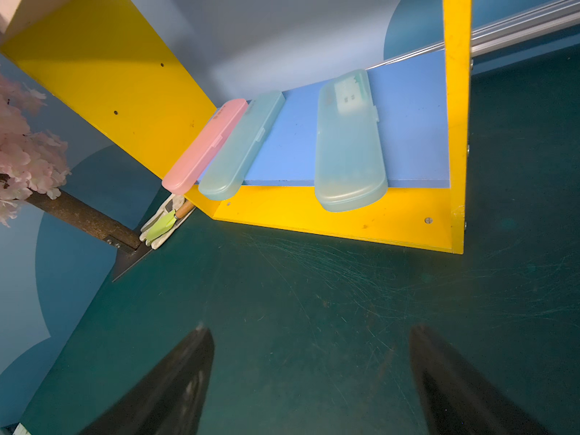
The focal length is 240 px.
How far into the scene is the spot at pixel 42,25, counting from the camera (cm)? Return JSON.
=> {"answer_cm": 34.3}
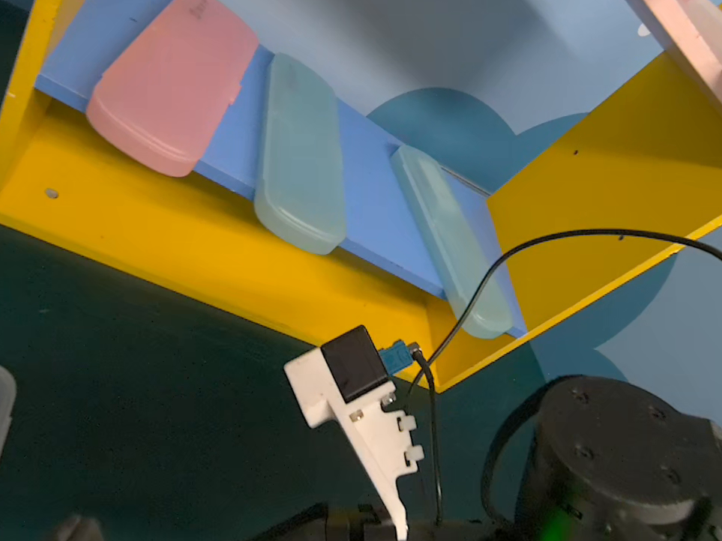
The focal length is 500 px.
How far into the scene is the spot at pixel 529,218, counting from the camera (cm)? Return JSON.
=> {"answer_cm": 60.6}
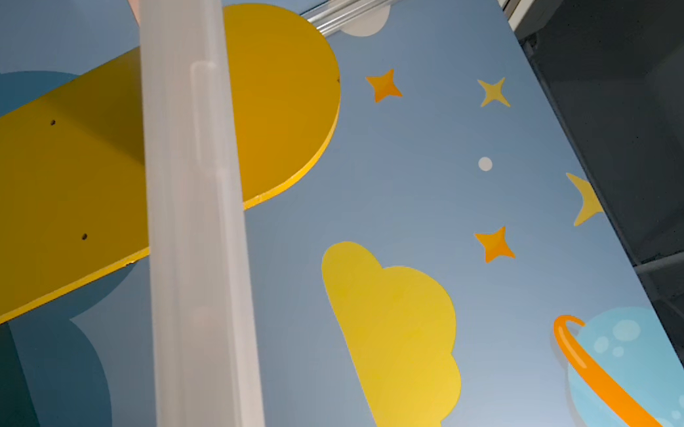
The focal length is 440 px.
How far into the scene is the spot at pixel 479,143, counting from the camera (cm)? Return JSON.
=> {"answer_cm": 82.8}
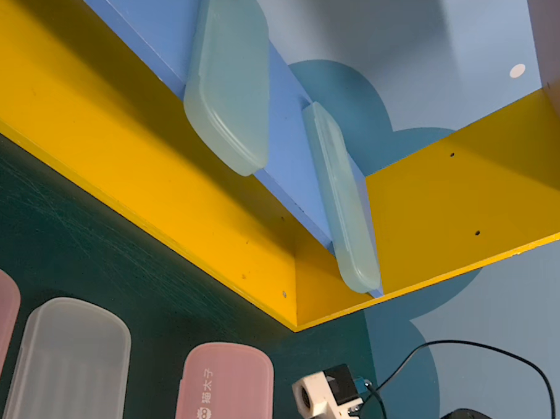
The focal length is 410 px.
How far into the scene is the spot at pixel 97,345, counting from the camera (cm)? Return JSON.
=> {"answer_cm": 31.4}
